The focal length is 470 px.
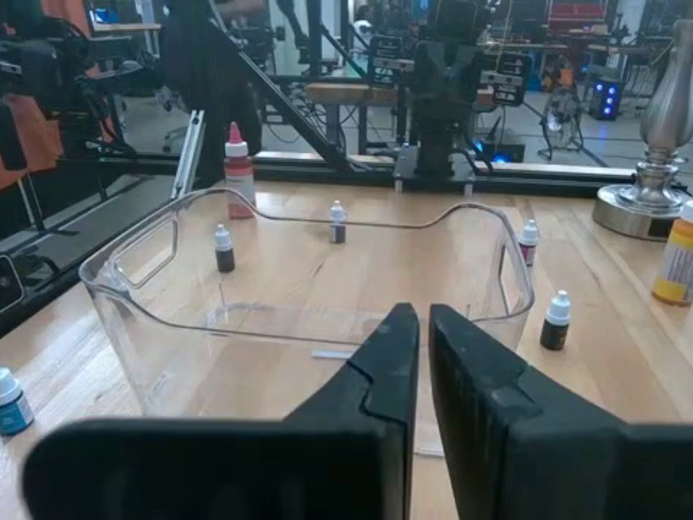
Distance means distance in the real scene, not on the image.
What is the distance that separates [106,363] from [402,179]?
0.485 metres

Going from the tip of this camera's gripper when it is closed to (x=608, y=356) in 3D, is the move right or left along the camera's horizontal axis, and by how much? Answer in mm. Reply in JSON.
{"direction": "right", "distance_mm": 186}

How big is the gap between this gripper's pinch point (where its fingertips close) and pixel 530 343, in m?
0.292

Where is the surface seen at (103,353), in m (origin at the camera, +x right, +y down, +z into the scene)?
(-0.184, 0.071, 0.365)

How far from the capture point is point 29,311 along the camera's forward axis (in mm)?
418

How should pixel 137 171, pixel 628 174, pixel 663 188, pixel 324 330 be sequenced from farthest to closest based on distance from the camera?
pixel 137 171 → pixel 628 174 → pixel 663 188 → pixel 324 330

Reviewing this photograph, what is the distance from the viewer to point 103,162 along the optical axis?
0.808 m

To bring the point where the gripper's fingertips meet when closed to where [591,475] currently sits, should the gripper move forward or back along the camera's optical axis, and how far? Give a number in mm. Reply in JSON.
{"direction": "back", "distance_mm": 69}

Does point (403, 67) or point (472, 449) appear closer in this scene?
point (472, 449)

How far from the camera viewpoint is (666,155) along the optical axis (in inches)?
21.64

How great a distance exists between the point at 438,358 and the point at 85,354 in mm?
349

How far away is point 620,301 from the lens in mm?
423

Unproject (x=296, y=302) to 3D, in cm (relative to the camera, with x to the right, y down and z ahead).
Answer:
(-4.4, 3.8, 42.7)

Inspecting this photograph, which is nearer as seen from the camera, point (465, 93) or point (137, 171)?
point (465, 93)

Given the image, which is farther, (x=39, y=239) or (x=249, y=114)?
(x=249, y=114)

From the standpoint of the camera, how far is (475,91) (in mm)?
521

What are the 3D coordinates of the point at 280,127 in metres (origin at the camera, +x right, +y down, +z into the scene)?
(-0.112, -0.228, 0.817)

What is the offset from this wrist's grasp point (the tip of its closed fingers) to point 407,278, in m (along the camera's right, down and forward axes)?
(0.045, -0.001, 0.361)

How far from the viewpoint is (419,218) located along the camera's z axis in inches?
24.23

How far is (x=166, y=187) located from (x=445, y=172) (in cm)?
44.5

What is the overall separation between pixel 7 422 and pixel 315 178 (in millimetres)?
540

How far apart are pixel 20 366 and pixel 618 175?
2.595ft

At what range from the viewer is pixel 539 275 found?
474 mm

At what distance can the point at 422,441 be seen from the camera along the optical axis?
270mm

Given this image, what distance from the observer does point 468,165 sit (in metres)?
0.728

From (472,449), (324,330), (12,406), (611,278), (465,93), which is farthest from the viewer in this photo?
(465,93)

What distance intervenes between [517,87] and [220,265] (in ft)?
1.311
